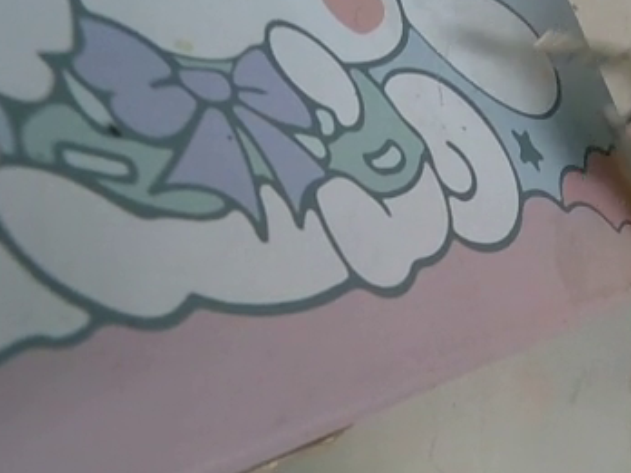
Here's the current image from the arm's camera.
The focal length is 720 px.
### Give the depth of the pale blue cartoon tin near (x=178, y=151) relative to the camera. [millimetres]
Roughly 51mm from the viewpoint.

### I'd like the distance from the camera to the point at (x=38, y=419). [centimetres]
Somewhere near 3.8cm.

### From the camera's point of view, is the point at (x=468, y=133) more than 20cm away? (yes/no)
no

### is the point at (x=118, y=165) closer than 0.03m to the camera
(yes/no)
no

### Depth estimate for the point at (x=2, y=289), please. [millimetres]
Somewhere near 40mm.

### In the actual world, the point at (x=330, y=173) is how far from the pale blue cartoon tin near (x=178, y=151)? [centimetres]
1.4cm

